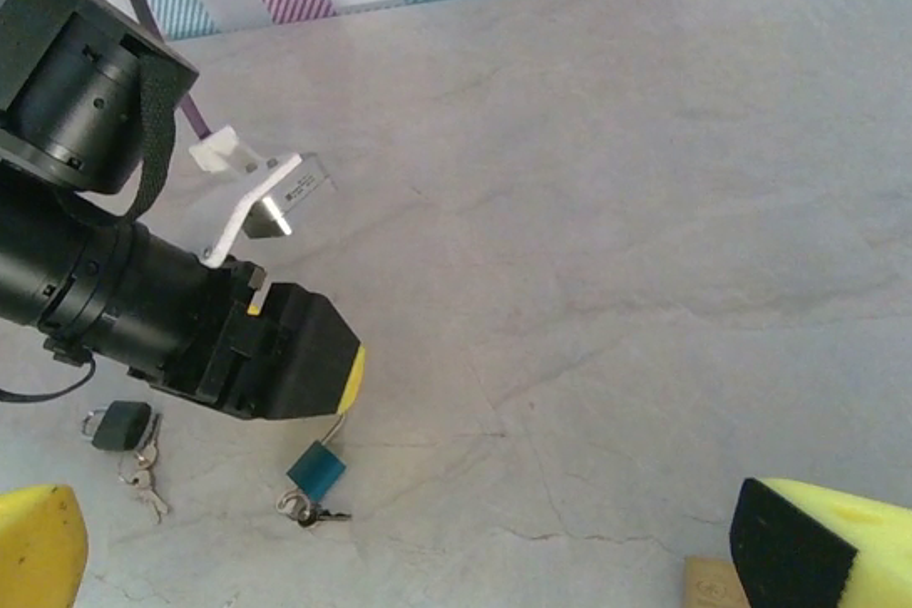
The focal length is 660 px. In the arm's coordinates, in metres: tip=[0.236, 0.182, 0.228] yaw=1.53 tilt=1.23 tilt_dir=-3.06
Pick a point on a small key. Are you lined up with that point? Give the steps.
Small key: pixel (143, 483)
Where the gripper would land if lowered vertically: below the picture
Gap right in the picture ≈ -0.241 m
Gap up in the picture ≈ 0.138 m
Picture right, in the arm's axes = (cos(yaw), sin(yaw)) = (cos(1.53), sin(1.53)) = (0.041, 0.999)
Picture up, in the arm's axes = (-sin(yaw), cos(yaw)) = (-0.999, 0.041)
Move = gap right × picture right + gap up × picture up = -0.241 × (0.041, 0.999) + 0.138 × (-0.999, 0.041) = (-0.148, -0.235) m
Target = tip + move = (0.236, 0.182) + (-0.148, -0.235) = (0.088, -0.053) m
Distance to move = √((-0.148)² + (-0.235)²) = 0.278 m
Lined up (within 0.02 m)? 0.278 ≥ 0.02, so no
